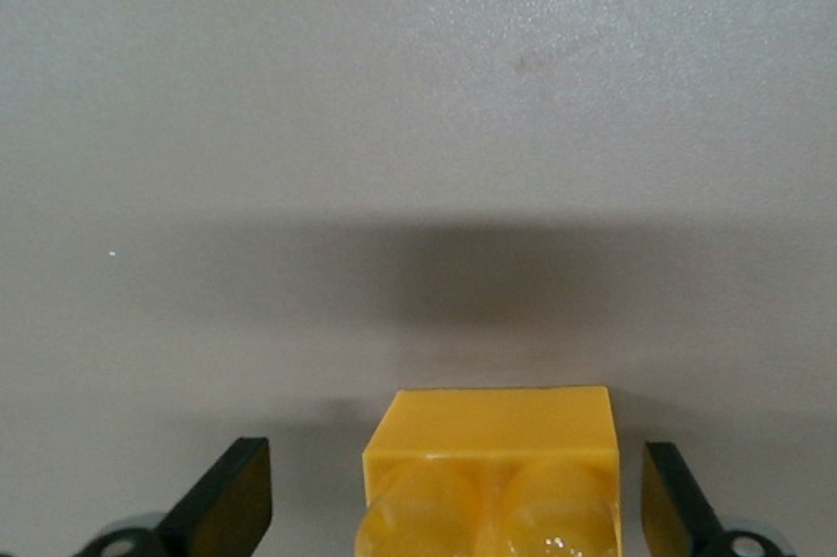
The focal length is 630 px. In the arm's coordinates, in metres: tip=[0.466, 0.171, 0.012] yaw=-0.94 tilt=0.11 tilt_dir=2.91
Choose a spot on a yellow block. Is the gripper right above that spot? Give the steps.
Yellow block: at (494, 486)
Going straight down, the gripper lands at: (459, 454)
Gap right in the picture ~ 0.011 m
Gap up in the picture ~ 0.001 m
Picture right, in the arm's axes = (cos(yaw), sin(yaw)) = (cos(-0.94), sin(-0.94)) = (0.590, -0.808)
Picture up, in the arm's axes = (-sin(yaw), cos(yaw)) = (0.808, 0.590)
Move = gap right * picture right + gap up * picture up = 0.011 * (0.590, -0.808) + 0.001 * (0.808, 0.590) = (0.007, -0.008) m
New position = tip + move = (0.466, 0.171) + (0.007, -0.008) = (0.473, 0.163) m
Length of the move = sqrt(0.007**2 + (-0.008)**2) = 0.011 m
Lined up (within 0.02 m)? 0.011 < 0.02, so yes
